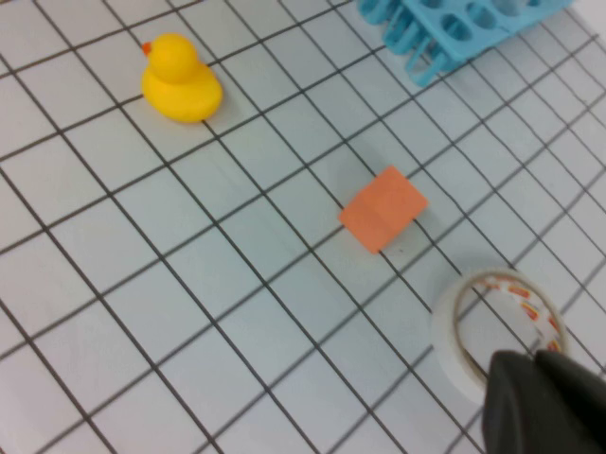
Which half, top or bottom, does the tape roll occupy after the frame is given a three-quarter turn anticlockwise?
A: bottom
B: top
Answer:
A
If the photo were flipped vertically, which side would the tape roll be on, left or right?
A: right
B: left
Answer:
A
